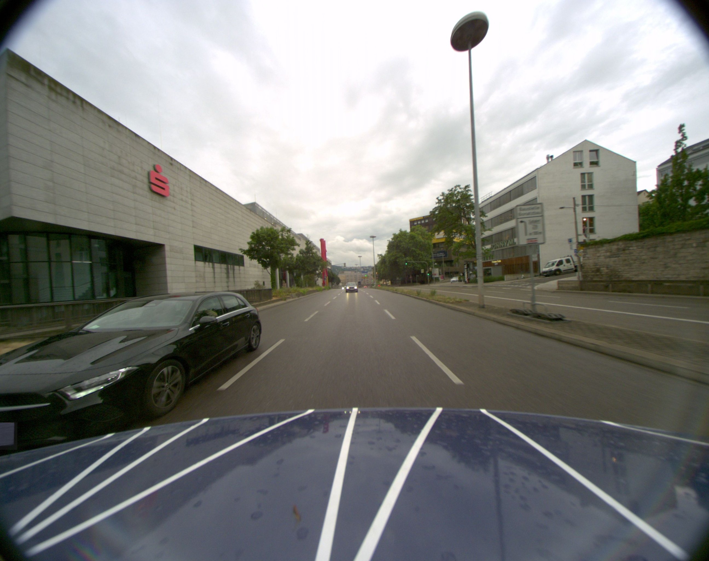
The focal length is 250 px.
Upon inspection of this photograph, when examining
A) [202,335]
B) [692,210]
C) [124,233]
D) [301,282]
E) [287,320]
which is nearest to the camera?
[202,335]

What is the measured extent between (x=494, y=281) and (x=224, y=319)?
38291mm

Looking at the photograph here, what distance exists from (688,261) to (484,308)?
16243 mm

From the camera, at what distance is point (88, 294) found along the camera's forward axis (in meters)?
16.1

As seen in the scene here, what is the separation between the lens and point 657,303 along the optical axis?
11.0 metres

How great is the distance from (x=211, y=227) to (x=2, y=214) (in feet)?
50.0

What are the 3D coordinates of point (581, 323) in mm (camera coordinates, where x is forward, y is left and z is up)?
(6746, -6105, -1089)

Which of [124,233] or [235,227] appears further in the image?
[235,227]

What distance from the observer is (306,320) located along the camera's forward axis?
1044 centimetres

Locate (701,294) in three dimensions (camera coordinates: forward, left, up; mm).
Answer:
(12032, -16694, -529)

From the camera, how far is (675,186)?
65.7 ft

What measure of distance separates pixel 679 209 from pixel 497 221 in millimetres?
30023

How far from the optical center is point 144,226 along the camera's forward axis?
58.1 feet

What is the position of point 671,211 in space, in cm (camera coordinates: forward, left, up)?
(2013, -2549, 575)

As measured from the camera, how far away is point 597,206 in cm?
3696

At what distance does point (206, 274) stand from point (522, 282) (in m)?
34.5

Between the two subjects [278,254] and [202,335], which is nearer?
[202,335]

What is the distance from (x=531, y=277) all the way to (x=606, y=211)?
1762 cm

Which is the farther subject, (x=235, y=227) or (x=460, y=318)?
(x=235, y=227)

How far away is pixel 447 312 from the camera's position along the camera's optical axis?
10.8 m

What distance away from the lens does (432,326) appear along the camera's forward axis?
26.5 ft

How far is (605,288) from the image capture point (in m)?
16.7

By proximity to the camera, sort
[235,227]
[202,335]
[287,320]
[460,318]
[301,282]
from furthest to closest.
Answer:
[301,282]
[235,227]
[287,320]
[460,318]
[202,335]
